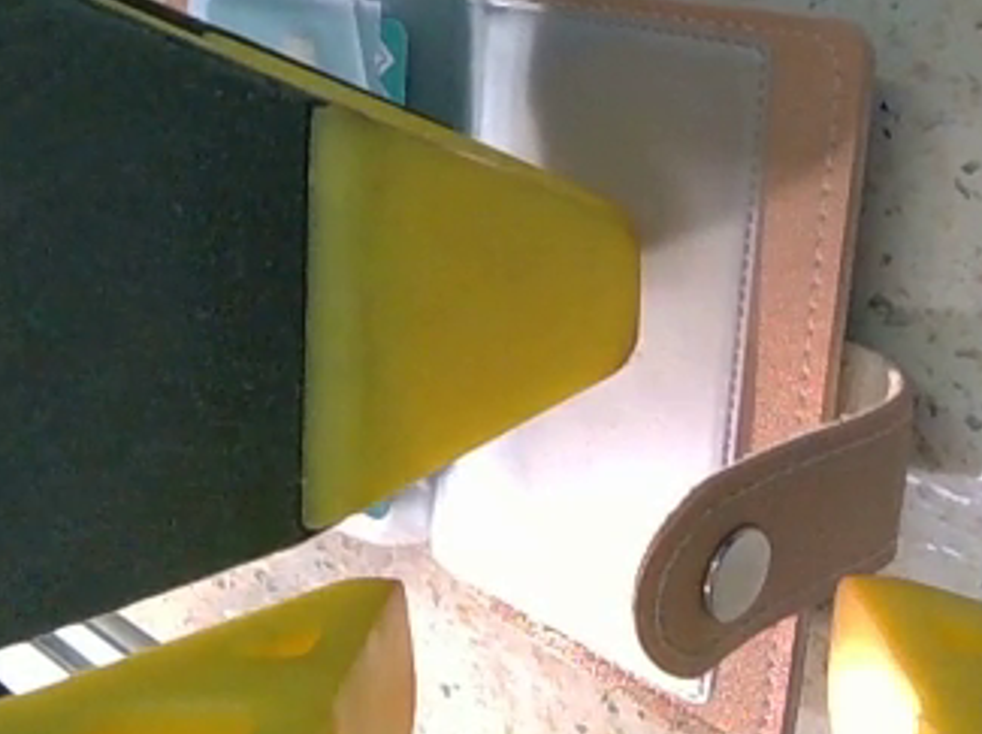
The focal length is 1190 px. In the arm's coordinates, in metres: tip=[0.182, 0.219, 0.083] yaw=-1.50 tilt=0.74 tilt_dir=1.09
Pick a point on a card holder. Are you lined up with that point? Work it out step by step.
Card holder: at (802, 442)
Where the gripper would land if it went straight down: (918, 455)
Gap right in the picture ≈ -0.007 m
Gap up in the picture ≈ 0.005 m
Picture right, in the arm's axes = (cos(yaw), sin(yaw)) = (cos(-1.50), sin(-1.50)) = (0.071, -0.997)
Picture up, in the arm's axes = (-sin(yaw), cos(yaw)) = (0.997, 0.071)
Move = gap right · picture right + gap up · picture up = -0.007 · (0.071, -0.997) + 0.005 · (0.997, 0.071) = (0.004, 0.007) m
Goal = tip + move = (0.182, 0.219) + (0.004, 0.007) = (0.186, 0.226) m
Length of the move = √(0.004² + 0.007²) = 0.008 m
Lined up (within 0.02 m)? 0.008 < 0.02, so yes
